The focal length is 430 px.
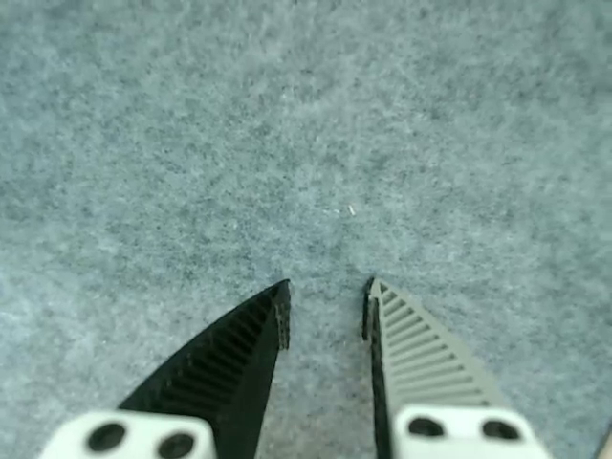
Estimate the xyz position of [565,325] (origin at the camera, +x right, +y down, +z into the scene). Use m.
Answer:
(0.072, 0.027, 0.120)

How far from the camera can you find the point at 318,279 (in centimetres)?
11.8

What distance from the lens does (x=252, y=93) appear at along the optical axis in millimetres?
106

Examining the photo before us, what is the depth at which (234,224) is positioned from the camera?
114 mm

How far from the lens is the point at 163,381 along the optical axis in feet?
0.282

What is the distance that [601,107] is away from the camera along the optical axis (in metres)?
0.105

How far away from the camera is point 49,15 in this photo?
0.338ft

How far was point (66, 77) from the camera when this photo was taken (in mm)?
106

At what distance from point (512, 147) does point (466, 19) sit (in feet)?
0.107

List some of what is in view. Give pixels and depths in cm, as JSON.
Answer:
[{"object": "bench", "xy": [288, 115], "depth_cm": 10.7}]

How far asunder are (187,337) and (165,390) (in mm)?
40

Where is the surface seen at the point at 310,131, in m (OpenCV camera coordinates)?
(0.001, -0.024, 0.108)

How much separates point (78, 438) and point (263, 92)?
0.265ft

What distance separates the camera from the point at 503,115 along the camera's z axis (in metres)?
0.106

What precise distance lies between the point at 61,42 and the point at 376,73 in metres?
0.076
